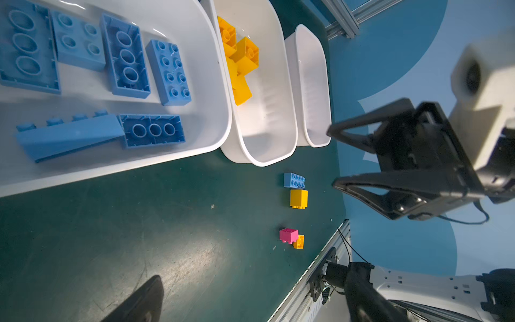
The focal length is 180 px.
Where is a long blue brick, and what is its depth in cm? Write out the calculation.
Position in the image: (165, 61)
Opposite edges: (154, 76), (183, 68)
Apparent span = √((183 − 154)² + (76 − 68)²) = 30 px
Physical span ≈ 3.5 cm
Depth = focal length × physical span / apparent span = 180 × 3.5 / 30 = 21.0 cm
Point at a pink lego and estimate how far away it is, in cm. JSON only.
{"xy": [288, 235], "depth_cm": 39.4}
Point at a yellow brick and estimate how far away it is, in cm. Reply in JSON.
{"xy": [301, 245], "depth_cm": 46.0}
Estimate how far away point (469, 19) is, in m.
0.481
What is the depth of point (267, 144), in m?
0.358
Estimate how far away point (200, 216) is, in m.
0.265
